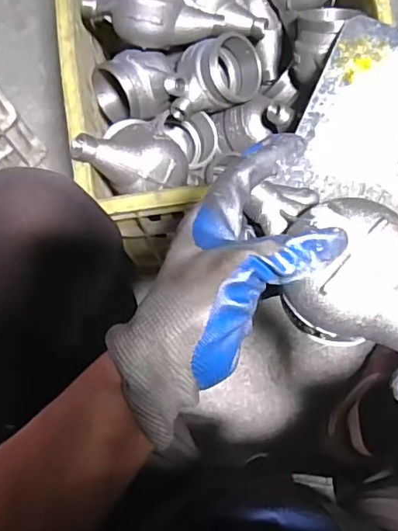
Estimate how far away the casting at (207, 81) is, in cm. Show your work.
Edges: (166, 91), (260, 60)
Real span ≈ 12.1 cm
Span in pixels = √((260 − 166)² + (91 − 60)²) = 99 px
Focal length ≈ 530 px
Distance from the camera = focal length × real span / span in pixels = 530 × 12.1 / 99 = 64.8 cm
